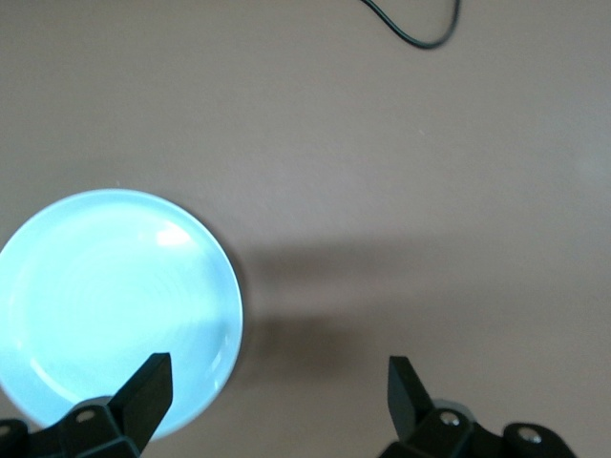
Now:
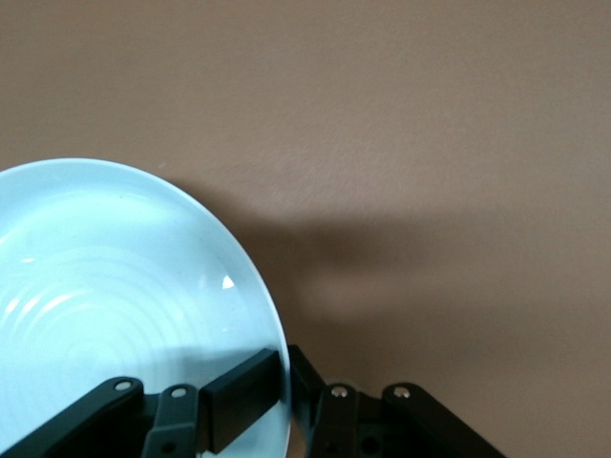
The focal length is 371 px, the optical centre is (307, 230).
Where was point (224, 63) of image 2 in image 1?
[162, 124]
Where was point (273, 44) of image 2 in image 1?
[196, 113]
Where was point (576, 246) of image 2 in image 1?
[397, 251]
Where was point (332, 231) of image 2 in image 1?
[235, 240]
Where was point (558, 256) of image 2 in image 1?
[386, 258]
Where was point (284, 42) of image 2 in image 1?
[204, 112]
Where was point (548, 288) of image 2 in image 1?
[380, 279]
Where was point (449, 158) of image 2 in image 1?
[314, 192]
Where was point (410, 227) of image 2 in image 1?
[288, 238]
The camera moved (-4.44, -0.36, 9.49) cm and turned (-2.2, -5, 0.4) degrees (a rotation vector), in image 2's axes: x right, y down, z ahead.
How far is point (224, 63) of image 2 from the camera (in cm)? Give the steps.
In image 1: (162, 124)
Lens distortion: small
Without the rotation = (162, 124) rotated by (2.2, 5, -0.4) degrees = (196, 113)
Parallax in y = 113 - 63 = 50 px
Pixels from centre = 113 - 230 = -117 px
Depth = (focal length · move down - pixels from centre · move ahead) / parallax = (371 · (-0.36) - (-117) · 9.49) / 50 = (-133.56 - (-1110.33)) / 50 = 976.77 / 50 = 19.5 cm
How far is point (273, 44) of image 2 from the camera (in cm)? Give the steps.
In image 1: (196, 113)
Lens distortion: small
Without the rotation = (196, 113) rotated by (2.2, 5, -0.4) degrees = (228, 101)
Parallax in y = 101 - 44 = 57 px
Pixels from centre = 101 - 230 = -129 px
Depth = (focal length · move down - pixels from centre · move ahead) / parallax = (371 · (-0.36) - (-129) · 9.49) / 57 = (-133.56 - (-1224.21)) / 57 = 1090.65 / 57 = 19.1 cm
